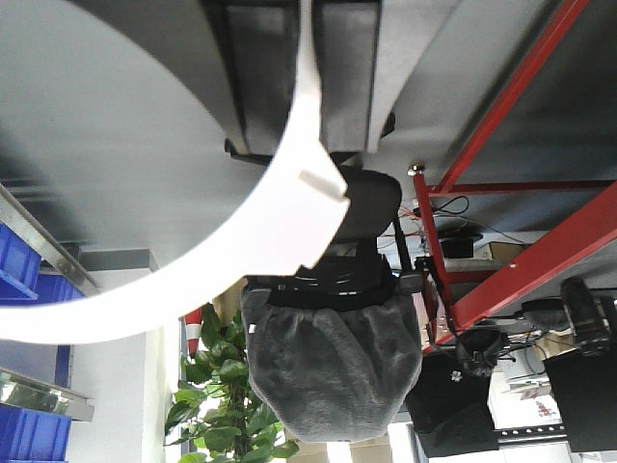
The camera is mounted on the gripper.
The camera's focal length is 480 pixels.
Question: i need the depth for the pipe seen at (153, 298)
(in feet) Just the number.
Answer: 0.3

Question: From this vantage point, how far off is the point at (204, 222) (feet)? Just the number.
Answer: 7.8

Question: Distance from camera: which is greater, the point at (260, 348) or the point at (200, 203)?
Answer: point at (200, 203)

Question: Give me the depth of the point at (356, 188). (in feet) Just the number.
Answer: 4.9

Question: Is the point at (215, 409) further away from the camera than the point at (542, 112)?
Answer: Yes.

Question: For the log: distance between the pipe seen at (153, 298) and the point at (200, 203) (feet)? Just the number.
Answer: 7.1

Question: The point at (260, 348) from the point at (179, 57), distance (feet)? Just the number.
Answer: 5.6

